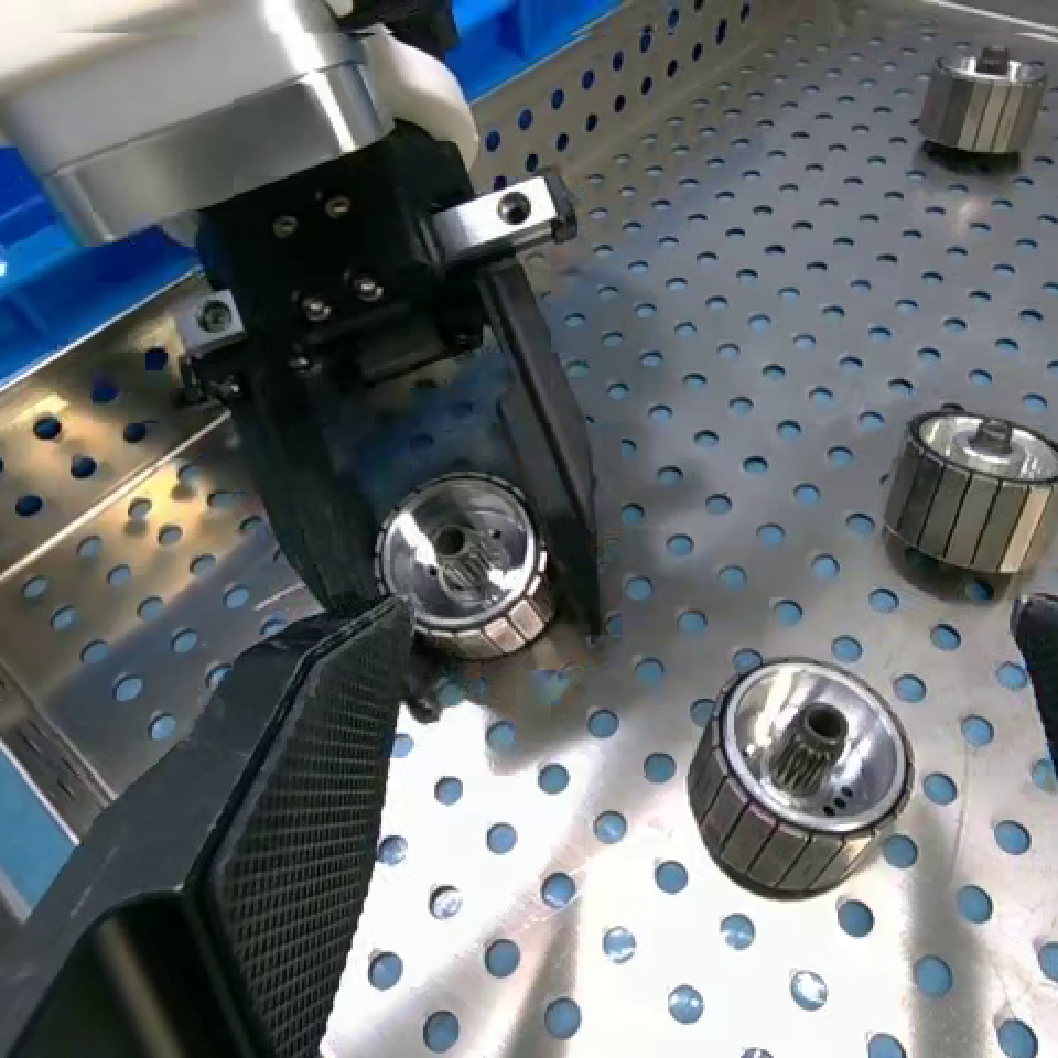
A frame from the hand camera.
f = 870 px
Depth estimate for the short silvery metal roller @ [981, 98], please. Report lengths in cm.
27.2 centimetres
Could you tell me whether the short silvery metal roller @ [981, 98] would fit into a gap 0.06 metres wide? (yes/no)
Yes
